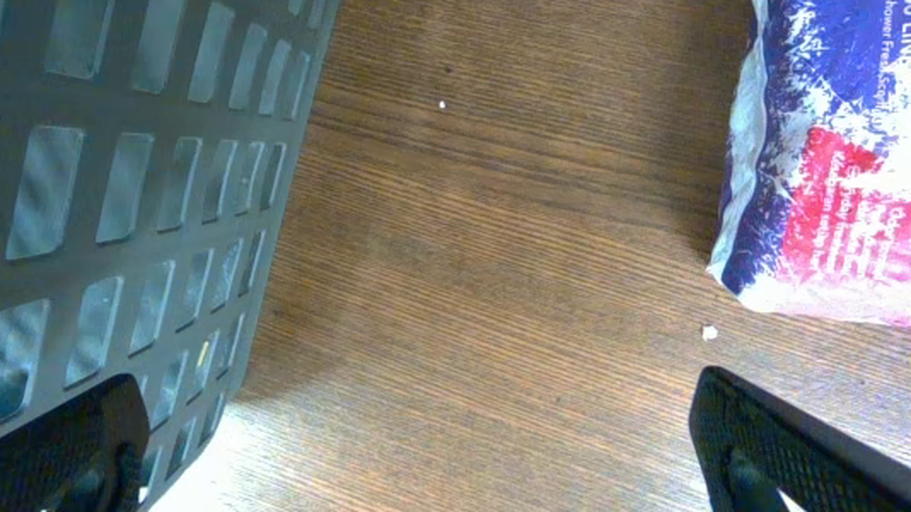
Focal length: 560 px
[INFO] hand-frame displacement to the grey basket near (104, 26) (inches): left 2.5, then up 2.2, then forward 1.8
[INFO] TCP lateral offset to the blue-and-red package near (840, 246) (inches): right 5.2
[INFO] the blue-and-red package depth (from camera) (inches): 6.8
